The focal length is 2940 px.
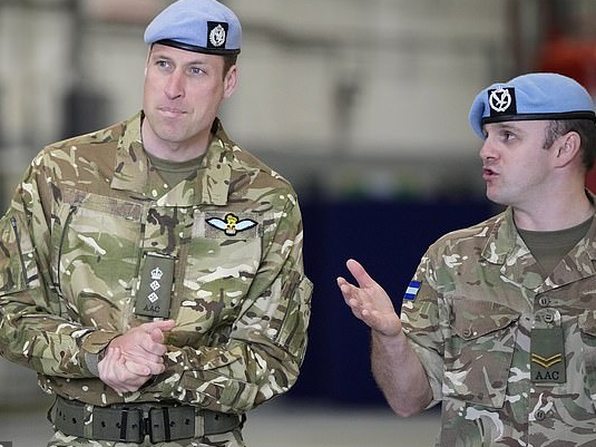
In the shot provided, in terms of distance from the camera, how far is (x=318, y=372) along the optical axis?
64.8ft

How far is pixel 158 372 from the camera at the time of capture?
19.3 feet

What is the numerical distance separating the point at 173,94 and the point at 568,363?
3.54ft

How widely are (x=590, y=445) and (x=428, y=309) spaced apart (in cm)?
55

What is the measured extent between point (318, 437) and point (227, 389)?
10944 mm

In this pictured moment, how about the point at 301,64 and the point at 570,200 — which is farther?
the point at 301,64

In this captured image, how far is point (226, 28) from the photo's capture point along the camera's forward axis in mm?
6482

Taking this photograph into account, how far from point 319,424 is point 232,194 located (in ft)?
38.7

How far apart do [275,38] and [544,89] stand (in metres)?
14.6

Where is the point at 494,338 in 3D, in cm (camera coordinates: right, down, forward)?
(44, 26, 667)

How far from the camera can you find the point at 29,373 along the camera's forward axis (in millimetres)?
18731

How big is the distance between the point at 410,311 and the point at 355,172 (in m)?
15.0

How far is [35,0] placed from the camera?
19.5m

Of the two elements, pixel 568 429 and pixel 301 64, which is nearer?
pixel 568 429

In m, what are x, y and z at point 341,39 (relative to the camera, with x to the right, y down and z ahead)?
(0.33, -1.39, 22.17)

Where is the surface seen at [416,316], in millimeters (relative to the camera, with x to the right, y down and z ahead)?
(273, 213, 6791)

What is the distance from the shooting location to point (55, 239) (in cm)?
635

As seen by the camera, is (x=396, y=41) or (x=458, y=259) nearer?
(x=458, y=259)

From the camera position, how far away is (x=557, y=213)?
268 inches

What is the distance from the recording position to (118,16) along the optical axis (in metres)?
20.0

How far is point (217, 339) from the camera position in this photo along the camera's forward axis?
21.1 ft
